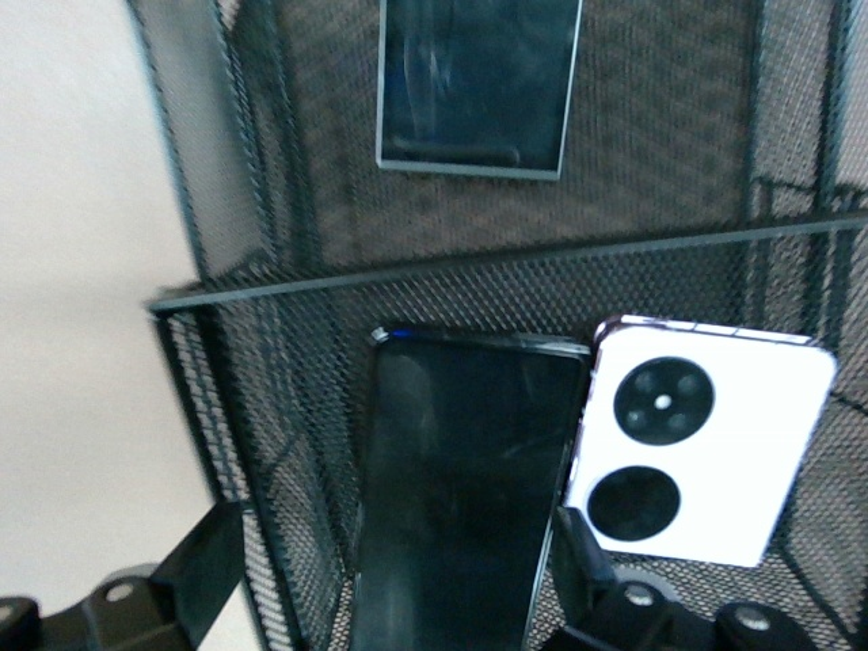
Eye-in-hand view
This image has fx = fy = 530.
<question>Operator question: how far should I jog the arm left/right and up/down to center on the long black phone at (x=468, y=441)?</question>
<answer>2.2 centimeters right and 1.6 centimeters up.</answer>
<question>Determine the axial distance between the fingertips and the long black phone at (x=468, y=441).</question>
<answer>2.7 centimeters or so.</answer>
